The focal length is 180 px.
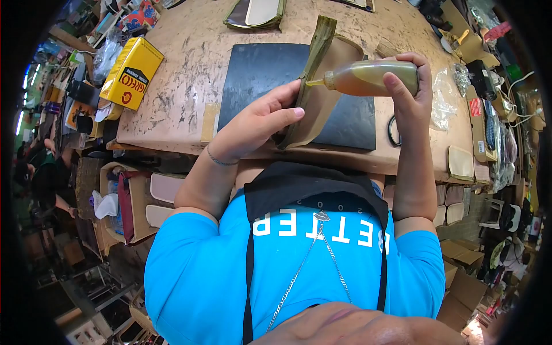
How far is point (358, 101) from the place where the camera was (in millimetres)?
405

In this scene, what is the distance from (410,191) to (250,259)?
28.4cm

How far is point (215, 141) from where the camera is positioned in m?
0.23

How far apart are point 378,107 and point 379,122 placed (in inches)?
1.74

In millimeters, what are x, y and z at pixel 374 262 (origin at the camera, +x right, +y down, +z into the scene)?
(125, 124, 189)

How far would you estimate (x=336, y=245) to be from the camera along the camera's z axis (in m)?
0.21

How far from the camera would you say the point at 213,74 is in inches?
17.42

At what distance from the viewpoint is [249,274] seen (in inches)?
6.70

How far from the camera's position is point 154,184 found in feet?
2.07

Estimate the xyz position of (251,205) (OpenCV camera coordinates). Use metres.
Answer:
(-0.043, 0.052, 0.254)

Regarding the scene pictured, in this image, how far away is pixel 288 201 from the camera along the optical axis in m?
0.23

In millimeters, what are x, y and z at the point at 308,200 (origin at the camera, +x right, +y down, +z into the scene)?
(41, 45, 258)

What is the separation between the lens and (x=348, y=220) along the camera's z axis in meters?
0.24

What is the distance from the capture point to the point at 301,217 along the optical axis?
0.24 meters

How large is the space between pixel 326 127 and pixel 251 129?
258 mm
